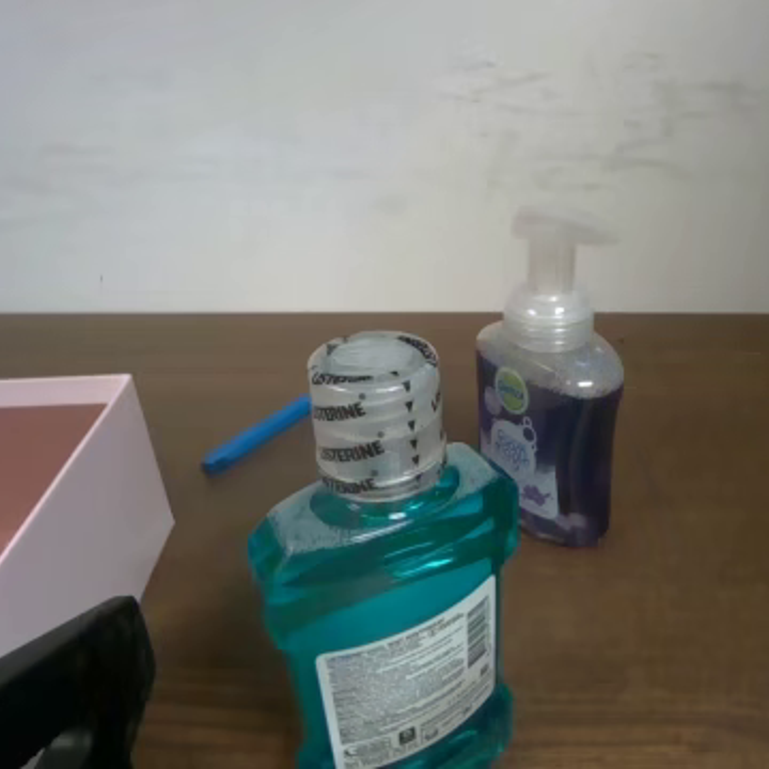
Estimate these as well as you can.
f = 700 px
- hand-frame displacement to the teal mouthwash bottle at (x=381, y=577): Left by 0.026 m, down by 0.046 m and forward by 0.067 m
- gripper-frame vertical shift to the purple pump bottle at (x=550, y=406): Down by 0.072 m
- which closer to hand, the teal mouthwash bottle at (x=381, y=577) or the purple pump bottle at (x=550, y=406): The teal mouthwash bottle
